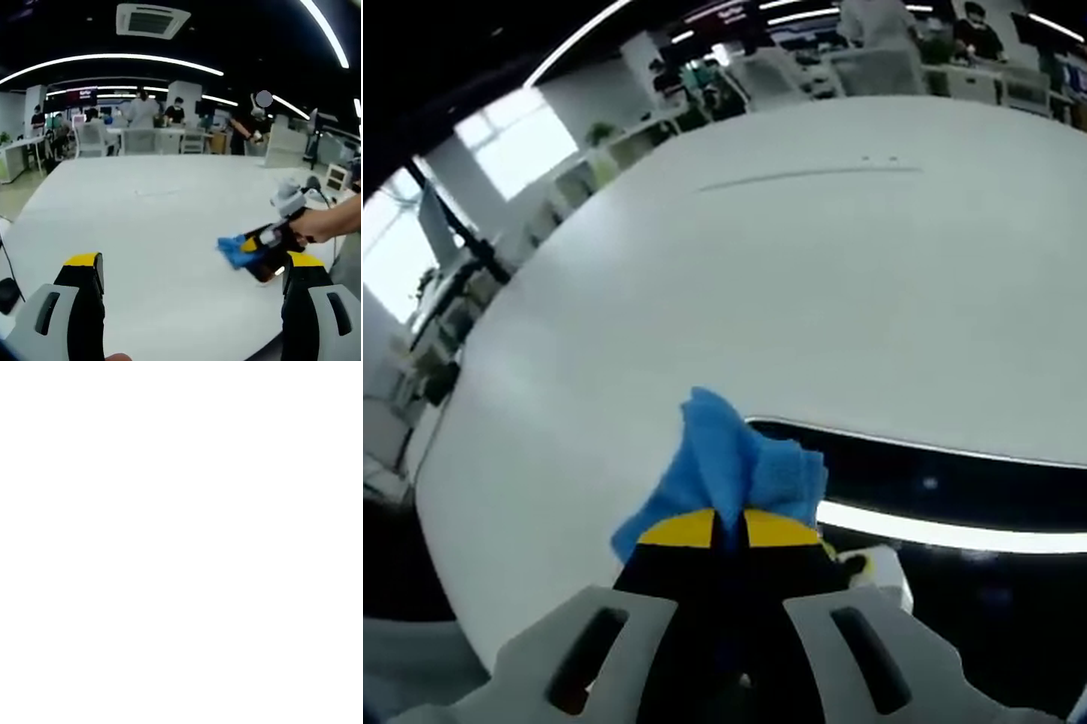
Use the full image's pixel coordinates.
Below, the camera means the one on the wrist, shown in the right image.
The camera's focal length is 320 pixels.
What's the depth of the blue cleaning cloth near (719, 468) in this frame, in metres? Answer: approx. 0.113 metres
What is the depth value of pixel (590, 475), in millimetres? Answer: approx. 175 millimetres
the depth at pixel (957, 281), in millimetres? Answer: approx. 158 millimetres
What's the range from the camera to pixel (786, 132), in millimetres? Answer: approx. 483 millimetres
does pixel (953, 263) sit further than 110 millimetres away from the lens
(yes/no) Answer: yes
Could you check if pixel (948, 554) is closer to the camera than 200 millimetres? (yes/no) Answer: yes
